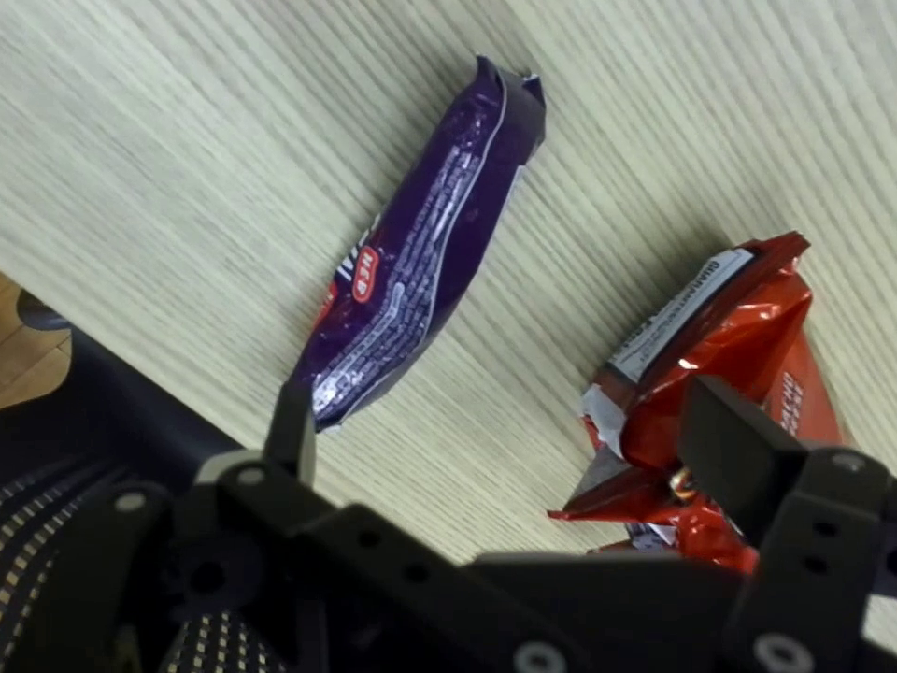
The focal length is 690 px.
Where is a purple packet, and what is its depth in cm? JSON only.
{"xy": [420, 252], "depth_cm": 19.7}
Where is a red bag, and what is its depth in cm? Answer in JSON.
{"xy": [737, 346], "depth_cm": 21.0}
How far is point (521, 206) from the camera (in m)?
0.223
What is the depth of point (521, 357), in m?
0.255
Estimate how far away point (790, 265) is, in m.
0.204
